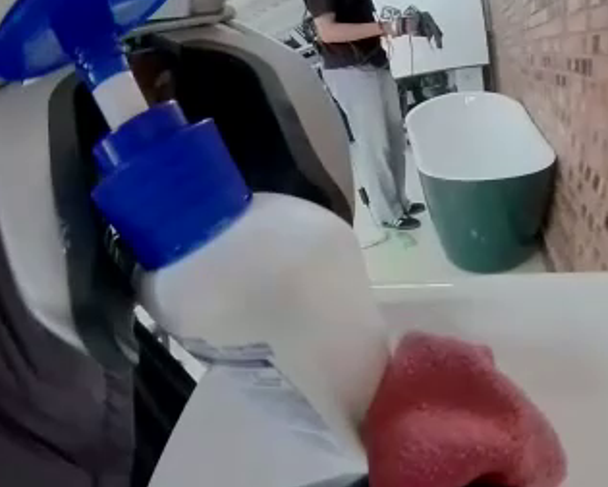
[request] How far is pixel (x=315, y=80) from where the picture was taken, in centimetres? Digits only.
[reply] 10.4
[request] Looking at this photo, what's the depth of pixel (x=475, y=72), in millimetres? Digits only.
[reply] 2658
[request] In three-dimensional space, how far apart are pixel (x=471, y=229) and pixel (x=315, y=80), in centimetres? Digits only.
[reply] 117.3
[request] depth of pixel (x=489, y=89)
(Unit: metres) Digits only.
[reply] 2.668
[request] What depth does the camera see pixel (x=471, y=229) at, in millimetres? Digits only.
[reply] 1072
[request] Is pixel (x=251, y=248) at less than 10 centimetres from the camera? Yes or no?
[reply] yes
